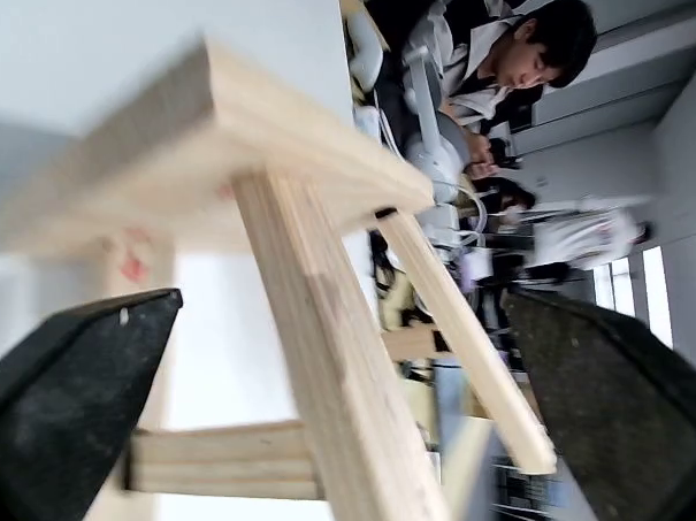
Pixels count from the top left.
[request] Tell me whether pixel (461, 83) is closer to the camera than pixel (649, 447). Write 1 for yes and 0 for no.
[reply] 0
[request] Tell me whether pixel (463, 69) is closer to the camera than pixel (336, 398). Write 1 for yes and 0 for no.
[reply] 0
[request] Tell me whether pixel (114, 254) is closer to the camera than pixel (117, 395). Write 1 for yes and 0 for no.
[reply] 0
[request] Is pixel (565, 342) at less than 10 cm from the camera? Write 1 for yes and 0 for no.
[reply] 1
